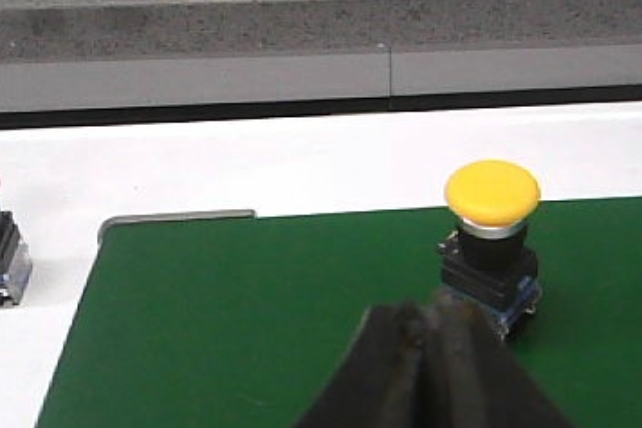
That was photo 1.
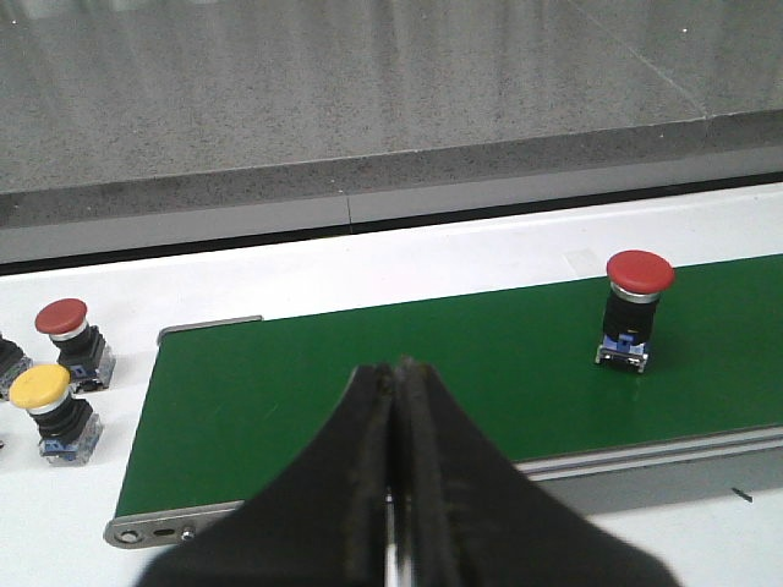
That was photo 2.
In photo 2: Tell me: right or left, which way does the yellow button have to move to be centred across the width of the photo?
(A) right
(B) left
A
